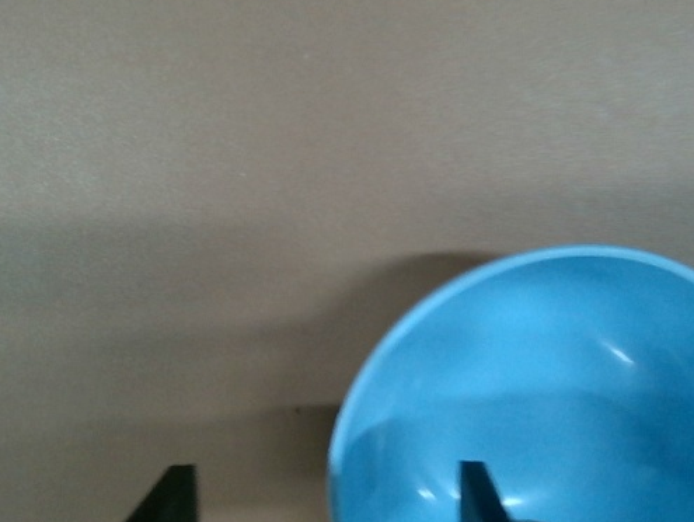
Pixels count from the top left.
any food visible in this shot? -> No, there's no food in view.
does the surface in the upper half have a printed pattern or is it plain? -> It's plain, with no printed pattern.
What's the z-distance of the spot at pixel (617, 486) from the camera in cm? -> 18.7 cm
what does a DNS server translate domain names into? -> IP addresses
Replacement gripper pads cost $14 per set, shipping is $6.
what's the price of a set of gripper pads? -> $14 per set
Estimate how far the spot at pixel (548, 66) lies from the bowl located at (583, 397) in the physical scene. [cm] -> 11.6 cm
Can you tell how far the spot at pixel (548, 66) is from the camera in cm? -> 18.0 cm
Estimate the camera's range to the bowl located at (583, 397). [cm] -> 19.1 cm
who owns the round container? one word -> Unknown
